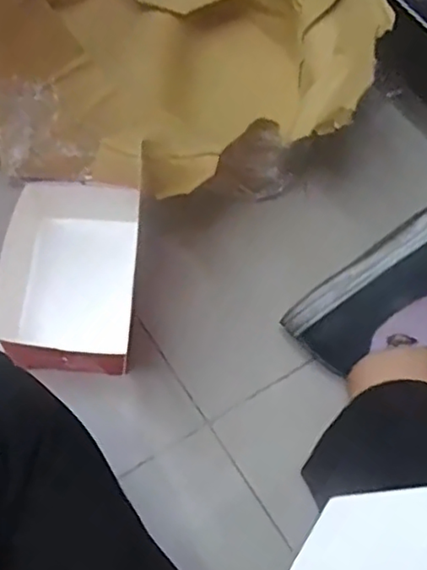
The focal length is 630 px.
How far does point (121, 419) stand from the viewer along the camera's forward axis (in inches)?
21.74

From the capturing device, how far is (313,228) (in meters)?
0.673

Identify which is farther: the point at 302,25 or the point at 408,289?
the point at 302,25

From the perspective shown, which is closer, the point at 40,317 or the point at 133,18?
the point at 40,317

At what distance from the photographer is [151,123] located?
66.0cm

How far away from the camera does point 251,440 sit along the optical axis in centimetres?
56.6

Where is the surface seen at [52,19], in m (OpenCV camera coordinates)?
(-0.152, -0.250, 0.598)

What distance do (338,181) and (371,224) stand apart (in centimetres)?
5.9

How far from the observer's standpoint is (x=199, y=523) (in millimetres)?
522

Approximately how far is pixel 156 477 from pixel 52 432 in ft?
0.481

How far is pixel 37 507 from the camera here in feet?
1.380

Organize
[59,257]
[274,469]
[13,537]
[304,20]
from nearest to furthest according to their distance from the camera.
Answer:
[13,537]
[274,469]
[59,257]
[304,20]

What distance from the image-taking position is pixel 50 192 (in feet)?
1.964

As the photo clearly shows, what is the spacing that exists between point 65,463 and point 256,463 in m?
0.192

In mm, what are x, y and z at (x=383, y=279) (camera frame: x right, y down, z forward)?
(154, -4, 579)

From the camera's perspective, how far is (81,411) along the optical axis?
0.536 metres

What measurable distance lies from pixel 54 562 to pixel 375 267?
1.208 ft

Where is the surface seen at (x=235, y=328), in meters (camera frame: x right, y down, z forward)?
(0.022, 0.044, 0.618)

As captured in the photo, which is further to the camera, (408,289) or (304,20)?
(304,20)

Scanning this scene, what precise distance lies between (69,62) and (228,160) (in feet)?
0.595

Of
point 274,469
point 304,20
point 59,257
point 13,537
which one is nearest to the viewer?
point 13,537

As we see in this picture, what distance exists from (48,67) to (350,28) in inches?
11.73

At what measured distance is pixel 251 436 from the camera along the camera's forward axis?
56.8 centimetres
